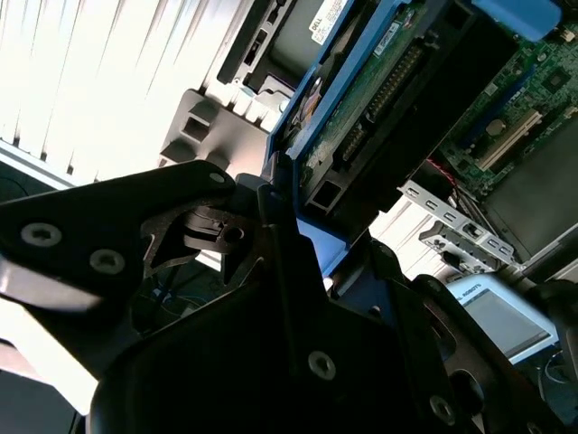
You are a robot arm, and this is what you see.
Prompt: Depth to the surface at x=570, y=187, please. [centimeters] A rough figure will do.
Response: 37

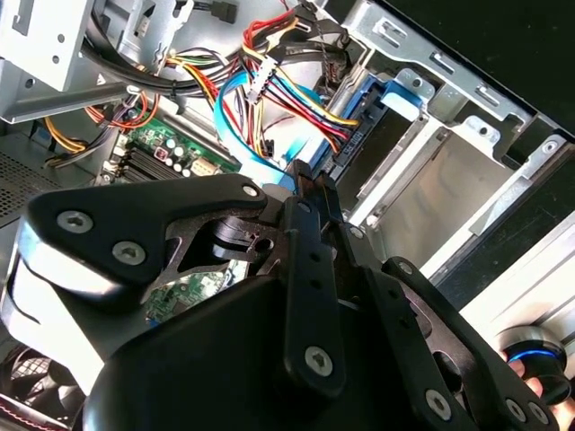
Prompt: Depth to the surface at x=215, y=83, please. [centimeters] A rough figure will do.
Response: 26

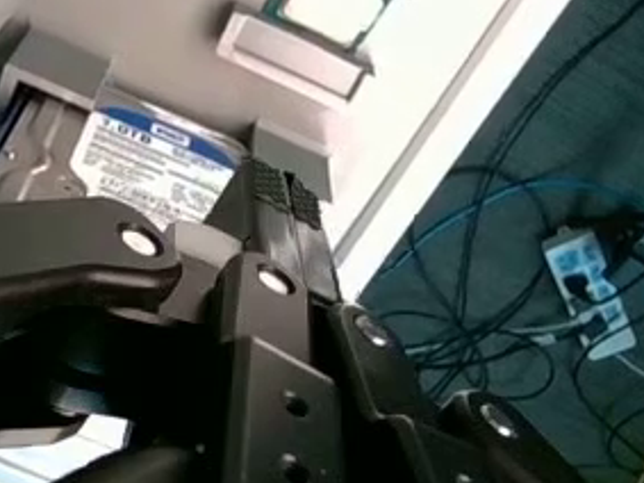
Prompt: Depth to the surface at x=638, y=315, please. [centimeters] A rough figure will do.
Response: 141

